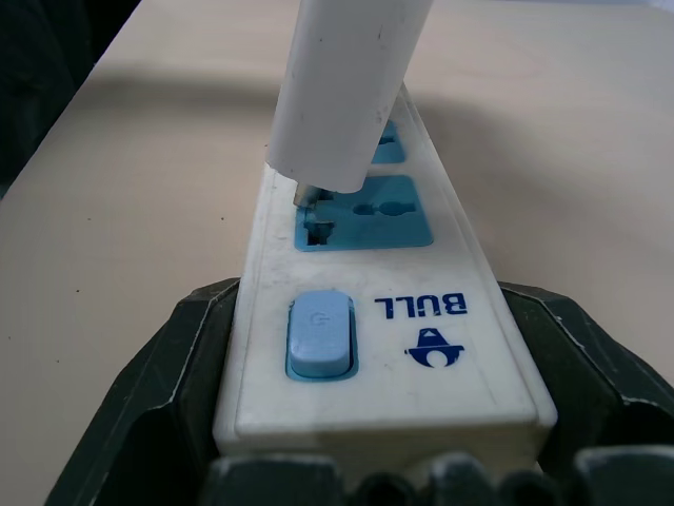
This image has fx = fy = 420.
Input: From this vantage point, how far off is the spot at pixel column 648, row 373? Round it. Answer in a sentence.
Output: The spot at pixel column 648, row 373 lies at roughly 6 centimetres from the camera.
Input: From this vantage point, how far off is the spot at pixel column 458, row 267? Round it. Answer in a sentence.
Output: The spot at pixel column 458, row 267 lies at roughly 8 centimetres from the camera.
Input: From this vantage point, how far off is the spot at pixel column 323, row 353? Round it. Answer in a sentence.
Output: The spot at pixel column 323, row 353 lies at roughly 7 centimetres from the camera.
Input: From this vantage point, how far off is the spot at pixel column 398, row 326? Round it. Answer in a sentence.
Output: The spot at pixel column 398, row 326 lies at roughly 7 centimetres from the camera.
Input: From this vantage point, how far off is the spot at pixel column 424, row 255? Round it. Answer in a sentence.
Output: The spot at pixel column 424, row 255 lies at roughly 9 centimetres from the camera.
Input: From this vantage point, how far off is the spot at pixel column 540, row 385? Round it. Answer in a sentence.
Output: The spot at pixel column 540, row 385 lies at roughly 7 centimetres from the camera.
